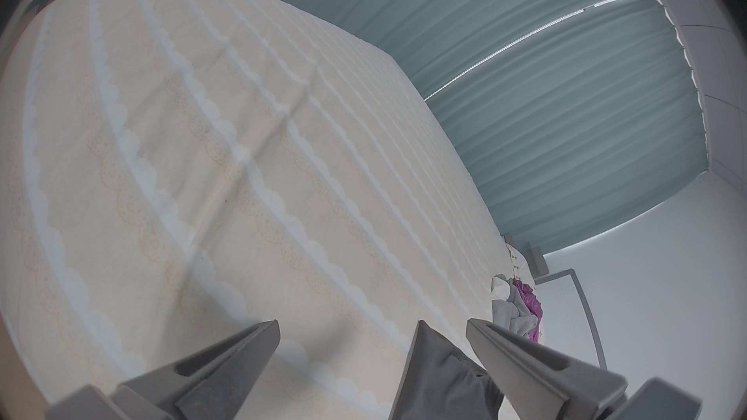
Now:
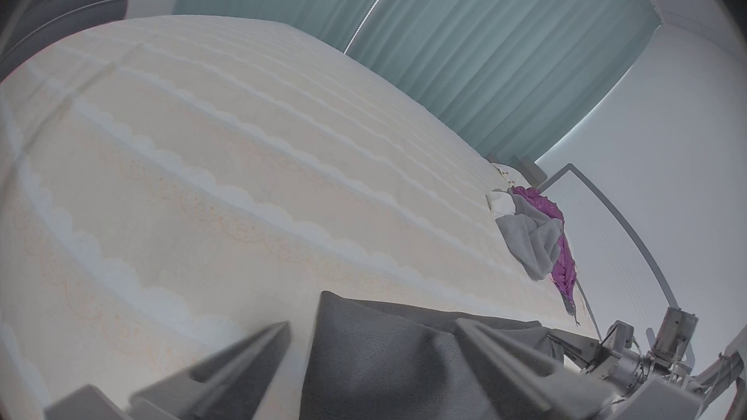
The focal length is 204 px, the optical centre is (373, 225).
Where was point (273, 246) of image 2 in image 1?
[408, 293]
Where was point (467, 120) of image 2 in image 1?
[501, 200]
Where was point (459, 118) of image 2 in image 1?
[495, 195]
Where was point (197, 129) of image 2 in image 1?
[377, 206]
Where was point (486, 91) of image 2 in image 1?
[527, 181]
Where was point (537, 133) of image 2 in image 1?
[556, 232]
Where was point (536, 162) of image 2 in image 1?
[545, 256]
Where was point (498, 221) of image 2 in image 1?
[493, 302]
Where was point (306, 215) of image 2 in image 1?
[417, 279]
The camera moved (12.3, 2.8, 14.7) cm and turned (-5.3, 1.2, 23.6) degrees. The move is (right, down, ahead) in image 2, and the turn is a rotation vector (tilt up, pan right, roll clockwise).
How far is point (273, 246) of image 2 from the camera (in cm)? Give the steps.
In image 1: (408, 293)
Lens distortion: small
Corrected for the turn = (408, 293) rotated by (5.3, -1.2, -23.6) degrees = (423, 255)
Parallax in x = 423 - 273 = 150 px
Pixels from centre = 423 - 373 = 50 px
Depth = (focal length × move right - pixels from centre × move ahead) / parallax = (204 × 12.3 - 50 × 14.7) / 150 = (2509.2 - 735) / 150 = 1774.2 / 150 = 11.8 cm
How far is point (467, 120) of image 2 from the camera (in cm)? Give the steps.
In image 1: (501, 200)
Lens distortion: too large to triangulate
Depth by eye ≈ 131.2 cm
